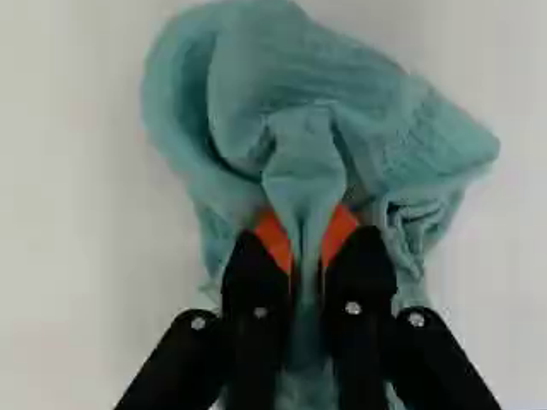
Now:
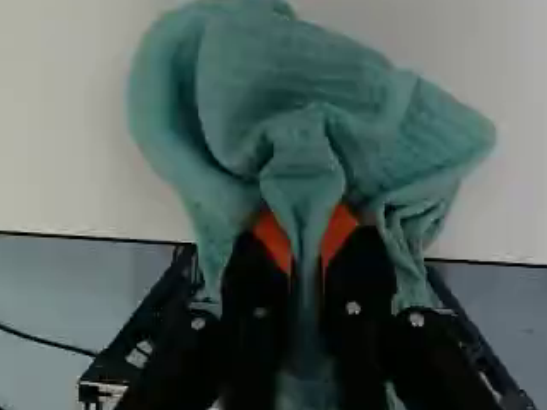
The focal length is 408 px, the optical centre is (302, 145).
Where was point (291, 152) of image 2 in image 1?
moved
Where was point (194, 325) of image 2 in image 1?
on the gripper
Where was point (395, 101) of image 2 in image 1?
moved
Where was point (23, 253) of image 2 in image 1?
hidden
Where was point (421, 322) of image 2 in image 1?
on the gripper
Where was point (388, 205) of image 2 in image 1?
moved
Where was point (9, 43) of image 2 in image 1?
out of view
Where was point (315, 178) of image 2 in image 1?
moved
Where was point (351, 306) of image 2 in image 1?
on the gripper
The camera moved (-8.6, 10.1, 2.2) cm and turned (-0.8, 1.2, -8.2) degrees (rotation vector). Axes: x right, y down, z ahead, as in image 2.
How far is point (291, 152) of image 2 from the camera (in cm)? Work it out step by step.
Match in image 1: it moved, so can't triangulate
Estimated depth ≈ 16.9 cm
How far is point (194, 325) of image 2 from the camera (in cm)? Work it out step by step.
Match in image 1: it moves with the camera, so can't triangulate
Estimated depth ≈ 12.2 cm
